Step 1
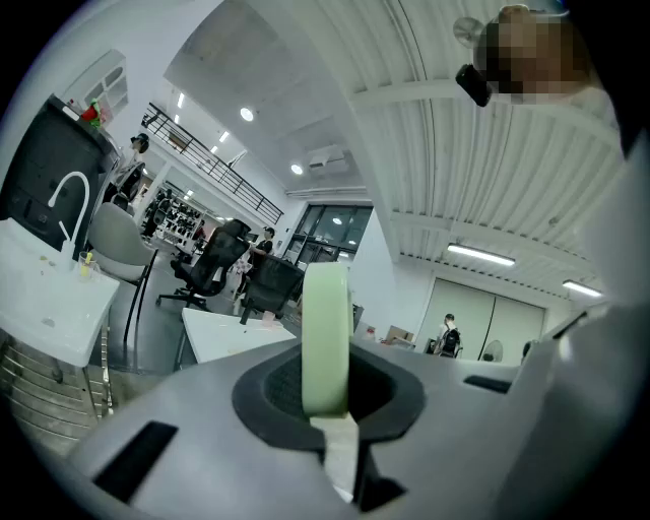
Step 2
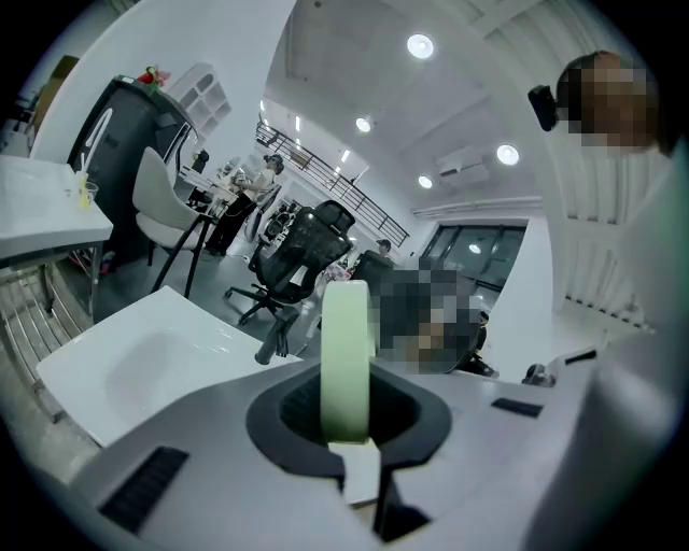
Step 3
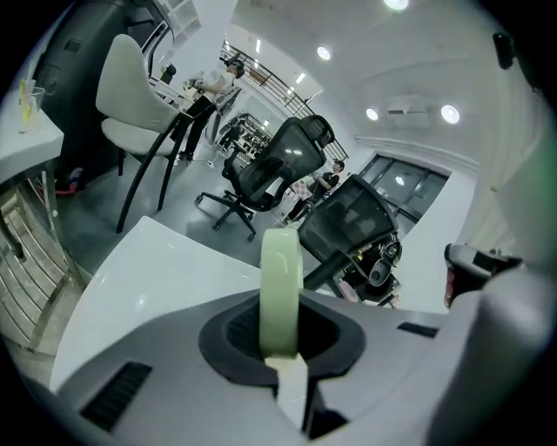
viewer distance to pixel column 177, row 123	1.3 ft
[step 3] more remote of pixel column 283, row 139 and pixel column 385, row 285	pixel column 385, row 285
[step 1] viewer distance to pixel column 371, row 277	14.3 ft
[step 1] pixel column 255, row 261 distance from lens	9.0 ft
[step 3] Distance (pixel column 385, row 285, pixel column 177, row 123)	11.7 ft
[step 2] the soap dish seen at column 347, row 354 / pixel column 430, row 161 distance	21.7 ft
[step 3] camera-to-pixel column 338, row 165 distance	7.0 ft
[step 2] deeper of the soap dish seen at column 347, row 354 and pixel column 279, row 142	pixel column 279, row 142
